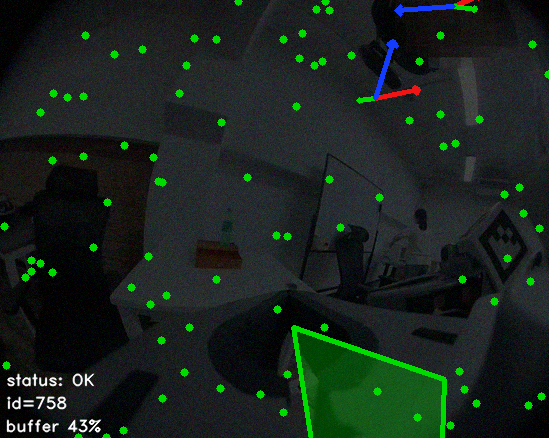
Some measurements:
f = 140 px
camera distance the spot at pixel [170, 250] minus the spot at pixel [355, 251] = -57 cm
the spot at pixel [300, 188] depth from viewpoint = 140 cm
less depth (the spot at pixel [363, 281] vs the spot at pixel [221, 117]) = the spot at pixel [221, 117]
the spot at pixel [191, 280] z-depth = 51 cm
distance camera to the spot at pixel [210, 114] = 70 cm
